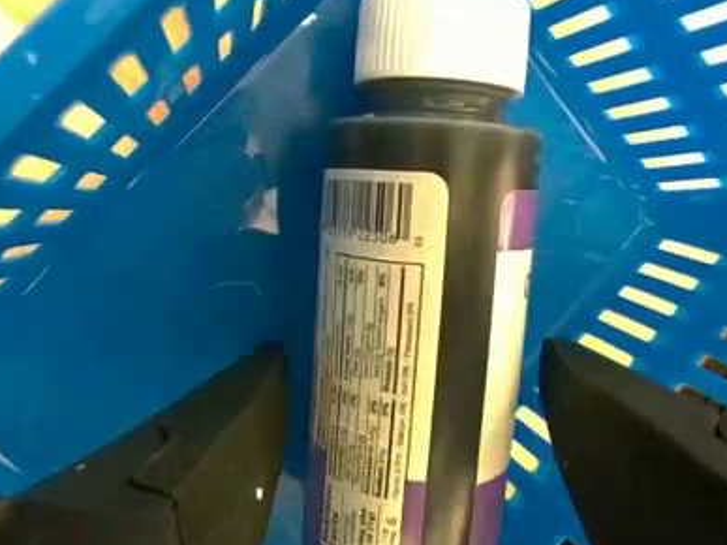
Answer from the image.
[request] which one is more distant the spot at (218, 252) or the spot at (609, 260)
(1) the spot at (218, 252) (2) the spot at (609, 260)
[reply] 2
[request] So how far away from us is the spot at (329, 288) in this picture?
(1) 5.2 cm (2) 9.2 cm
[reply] 2
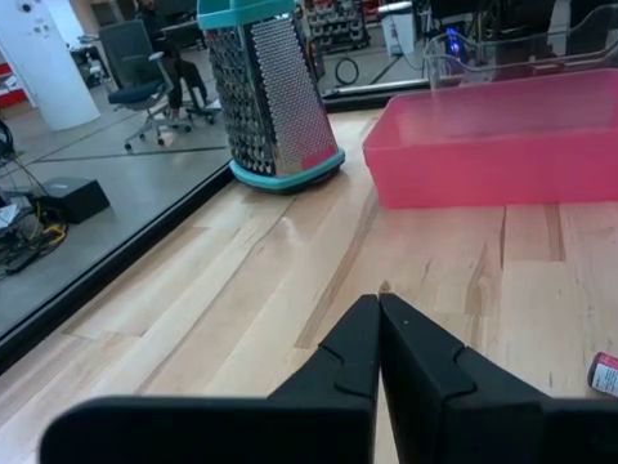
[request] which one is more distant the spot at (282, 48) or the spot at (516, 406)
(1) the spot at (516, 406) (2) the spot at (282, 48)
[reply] 2
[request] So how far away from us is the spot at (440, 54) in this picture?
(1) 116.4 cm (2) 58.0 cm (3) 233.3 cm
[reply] 2
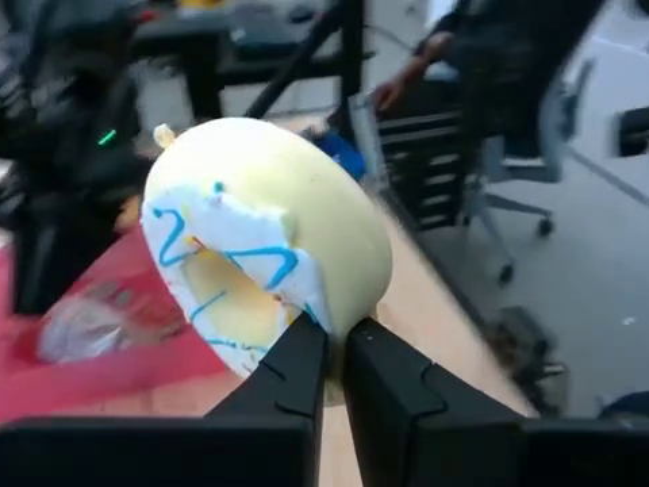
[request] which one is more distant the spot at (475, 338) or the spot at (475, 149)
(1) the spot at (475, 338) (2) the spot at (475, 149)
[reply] 2
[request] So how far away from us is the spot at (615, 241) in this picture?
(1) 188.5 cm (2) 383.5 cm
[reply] 1
